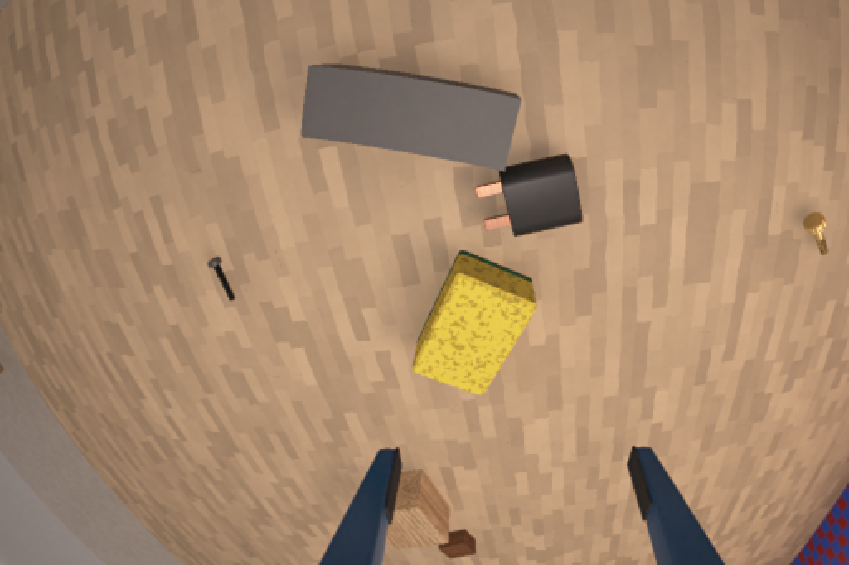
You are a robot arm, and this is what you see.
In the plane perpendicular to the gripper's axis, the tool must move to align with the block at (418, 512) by 73 millimeters left and 250 millimeters down.
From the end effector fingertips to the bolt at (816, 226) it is 295 millimeters.
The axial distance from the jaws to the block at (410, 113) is 144 millimeters.
